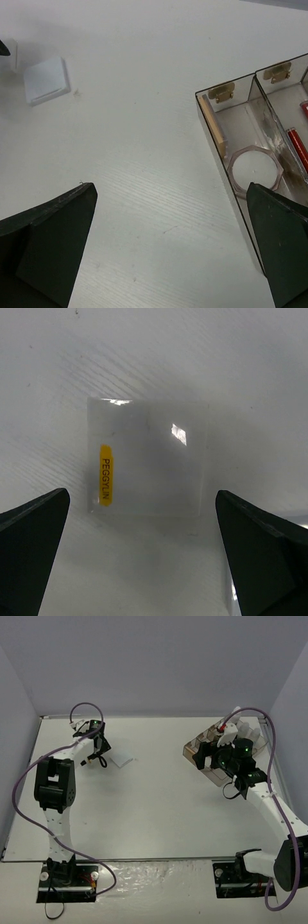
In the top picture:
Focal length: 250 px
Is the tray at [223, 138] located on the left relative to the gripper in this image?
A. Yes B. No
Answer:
B
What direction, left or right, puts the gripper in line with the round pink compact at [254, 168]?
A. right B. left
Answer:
A
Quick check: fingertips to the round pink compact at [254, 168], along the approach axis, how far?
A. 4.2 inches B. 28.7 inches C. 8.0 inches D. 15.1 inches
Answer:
A
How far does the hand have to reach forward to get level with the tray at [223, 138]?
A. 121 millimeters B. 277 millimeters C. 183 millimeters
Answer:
A
